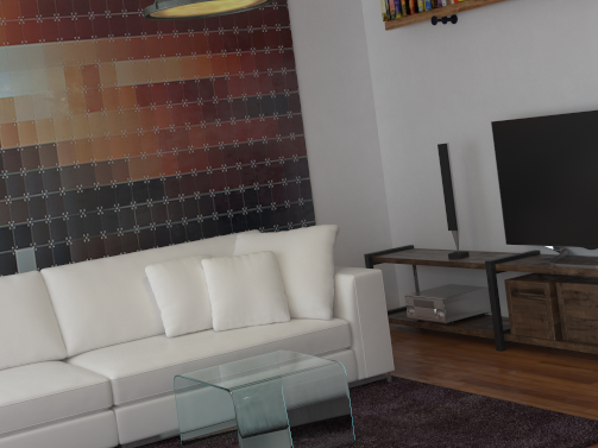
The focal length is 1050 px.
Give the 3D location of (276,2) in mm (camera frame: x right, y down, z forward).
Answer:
(-146, -1437, 6786)

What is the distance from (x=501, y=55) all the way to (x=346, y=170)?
1420 millimetres

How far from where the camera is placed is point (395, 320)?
6829mm

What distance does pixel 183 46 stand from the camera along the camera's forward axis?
643 centimetres

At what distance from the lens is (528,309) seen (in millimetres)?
5819

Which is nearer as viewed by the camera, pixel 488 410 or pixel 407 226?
pixel 488 410

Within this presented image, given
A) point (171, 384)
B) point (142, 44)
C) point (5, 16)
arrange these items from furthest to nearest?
point (142, 44) > point (5, 16) > point (171, 384)

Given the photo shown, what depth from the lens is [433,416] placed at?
480cm

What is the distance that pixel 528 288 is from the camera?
5.79m

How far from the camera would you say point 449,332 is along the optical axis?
6.39 meters

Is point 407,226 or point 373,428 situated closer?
point 373,428

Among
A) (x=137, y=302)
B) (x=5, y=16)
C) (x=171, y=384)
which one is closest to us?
(x=171, y=384)

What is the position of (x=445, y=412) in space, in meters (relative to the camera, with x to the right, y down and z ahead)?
(0.65, 0.84, 4.84)

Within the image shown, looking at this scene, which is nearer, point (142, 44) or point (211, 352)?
point (211, 352)

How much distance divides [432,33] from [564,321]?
2.02 meters

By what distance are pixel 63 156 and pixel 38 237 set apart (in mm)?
488

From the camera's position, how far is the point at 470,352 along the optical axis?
19.9ft

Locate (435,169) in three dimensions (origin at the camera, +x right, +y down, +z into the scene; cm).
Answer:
(87, -35, 680)

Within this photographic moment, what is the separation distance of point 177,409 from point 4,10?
2.56 metres

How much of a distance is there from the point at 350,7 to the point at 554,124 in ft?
6.60

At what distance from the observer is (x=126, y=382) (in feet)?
15.5

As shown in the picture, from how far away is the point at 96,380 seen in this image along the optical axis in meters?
4.65

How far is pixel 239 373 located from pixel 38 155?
2111mm
